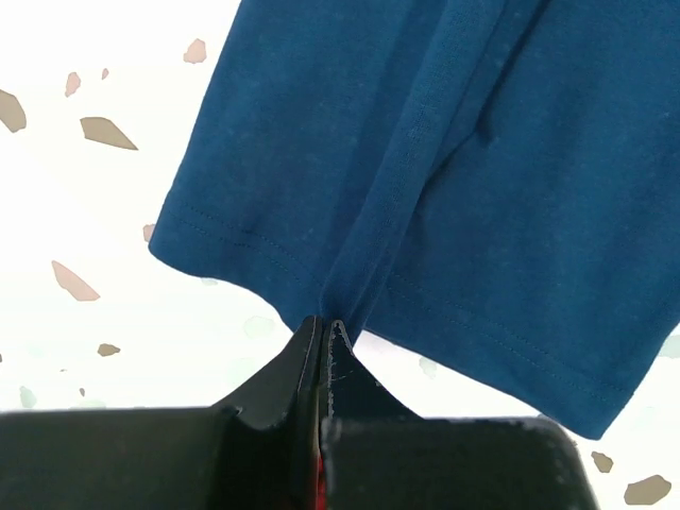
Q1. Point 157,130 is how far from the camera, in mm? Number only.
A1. 173

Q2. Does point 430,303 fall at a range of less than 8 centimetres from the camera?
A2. no

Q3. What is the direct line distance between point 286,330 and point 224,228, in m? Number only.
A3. 0.05

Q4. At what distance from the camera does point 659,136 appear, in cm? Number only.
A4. 15

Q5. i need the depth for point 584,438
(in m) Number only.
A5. 0.18

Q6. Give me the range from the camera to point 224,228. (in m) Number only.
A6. 0.18

